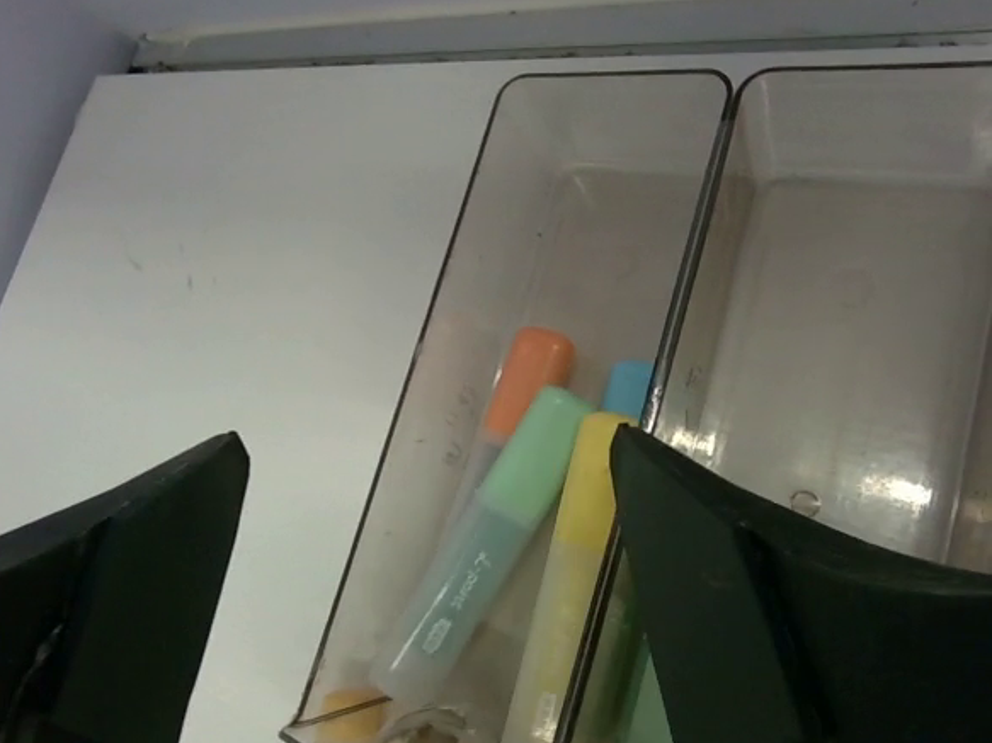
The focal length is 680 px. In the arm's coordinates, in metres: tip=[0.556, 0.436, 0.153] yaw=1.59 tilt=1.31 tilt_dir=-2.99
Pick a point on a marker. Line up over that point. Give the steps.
Marker: pixel (465, 578)
Where the gripper would land: (551, 507)
Error right in the image: about -0.034 m
Error up in the image: about -0.020 m
Image right, in the arm's axes = (cos(yaw), sin(yaw)) = (cos(1.59), sin(1.59)) = (-0.019, 1.000)
Image up, in the arm's axes = (-sin(yaw), cos(yaw)) = (-1.000, -0.019)
Move = error right * image right + error up * image up = -0.034 * (-0.019, 1.000) + (-0.020) * (-1.000, -0.019) = (0.021, -0.034) m
Goal = tip + move = (0.556, 0.436) + (0.021, -0.034) = (0.577, 0.402) m
Distance to move = sqrt(0.021^2 + (-0.034)^2) = 0.040 m
Already lined up (within 0.02 m)? 0.040 >= 0.02, so no
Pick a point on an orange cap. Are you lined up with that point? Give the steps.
Orange cap: pixel (540, 357)
Where the gripper would land: (551, 507)
Error right in the image: about -0.003 m
Error up in the image: about 0.056 m
Image right, in the arm's axes = (cos(yaw), sin(yaw)) = (cos(1.59), sin(1.59)) = (-0.019, 1.000)
Image up, in the arm's axes = (-sin(yaw), cos(yaw)) = (-1.000, -0.019)
Move = error right * image right + error up * image up = -0.003 * (-0.019, 1.000) + 0.056 * (-1.000, -0.019) = (-0.056, -0.004) m
Goal = tip + move = (0.556, 0.436) + (-0.056, -0.004) = (0.500, 0.432) m
Distance to move = sqrt((-0.056)^2 + (-0.004)^2) = 0.056 m
Lined up (within 0.02 m)? 0.056 >= 0.02, so no
